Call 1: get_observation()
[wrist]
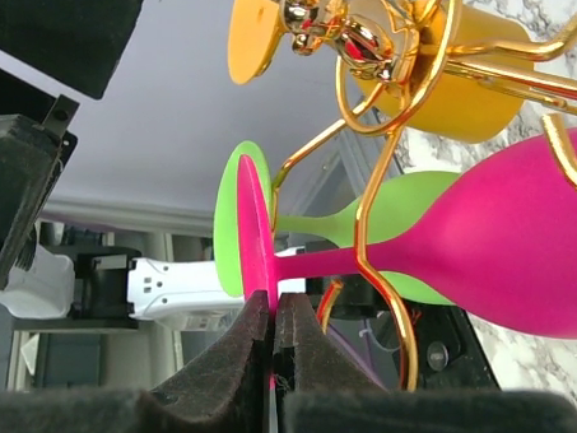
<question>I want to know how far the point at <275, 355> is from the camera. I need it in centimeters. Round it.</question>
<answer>10</answer>
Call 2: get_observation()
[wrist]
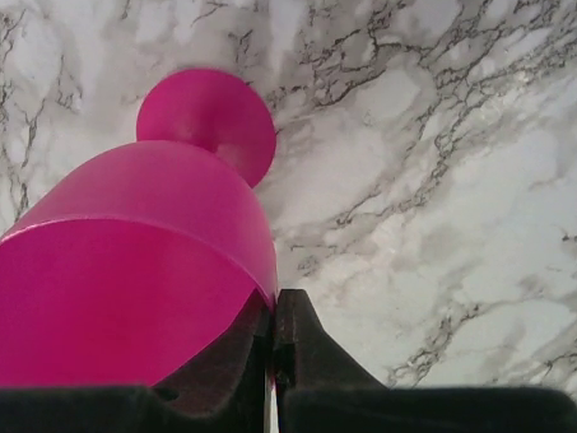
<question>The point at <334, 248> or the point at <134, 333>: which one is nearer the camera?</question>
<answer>point at <134, 333></answer>
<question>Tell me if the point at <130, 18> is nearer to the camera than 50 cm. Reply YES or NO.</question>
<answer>YES</answer>
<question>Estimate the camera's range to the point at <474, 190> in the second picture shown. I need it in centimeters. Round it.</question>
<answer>27</answer>
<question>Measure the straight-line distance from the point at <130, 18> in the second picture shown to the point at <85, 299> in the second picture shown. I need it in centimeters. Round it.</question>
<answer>16</answer>
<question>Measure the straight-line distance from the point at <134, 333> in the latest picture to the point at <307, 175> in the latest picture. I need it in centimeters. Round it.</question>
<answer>14</answer>
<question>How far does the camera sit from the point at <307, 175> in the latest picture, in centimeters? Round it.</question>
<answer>28</answer>
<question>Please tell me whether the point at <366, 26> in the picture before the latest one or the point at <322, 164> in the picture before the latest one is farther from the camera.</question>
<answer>point at <322, 164> in the picture before the latest one</answer>
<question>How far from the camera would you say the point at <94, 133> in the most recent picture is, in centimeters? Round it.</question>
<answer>29</answer>
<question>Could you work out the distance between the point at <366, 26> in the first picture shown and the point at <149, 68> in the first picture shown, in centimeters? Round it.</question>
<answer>51</answer>
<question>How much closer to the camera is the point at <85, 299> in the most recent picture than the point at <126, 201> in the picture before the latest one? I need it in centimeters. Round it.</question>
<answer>62</answer>
